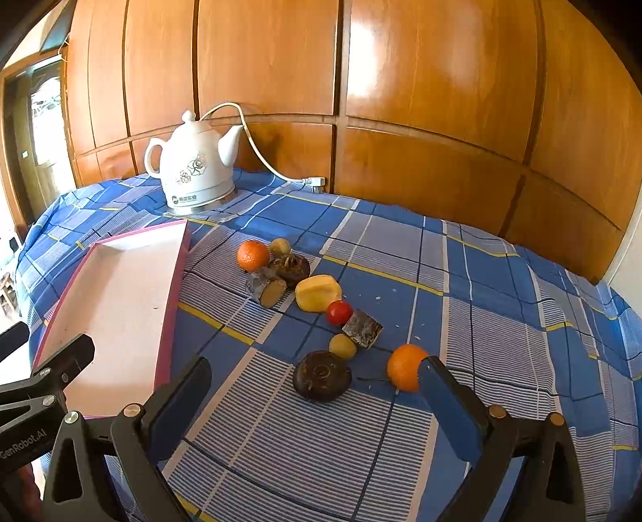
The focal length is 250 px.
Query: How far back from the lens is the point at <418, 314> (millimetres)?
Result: Maybe 260 mm.
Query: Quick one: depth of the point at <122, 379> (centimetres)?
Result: 15.8 cm from the camera.
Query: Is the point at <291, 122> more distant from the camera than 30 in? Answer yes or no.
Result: No.
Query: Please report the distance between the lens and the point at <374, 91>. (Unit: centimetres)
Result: I'd say 38.4 cm.
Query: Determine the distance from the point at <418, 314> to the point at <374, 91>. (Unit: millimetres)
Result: Somewhere around 397 mm.
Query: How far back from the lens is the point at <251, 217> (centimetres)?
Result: I'd say 40.0 cm.
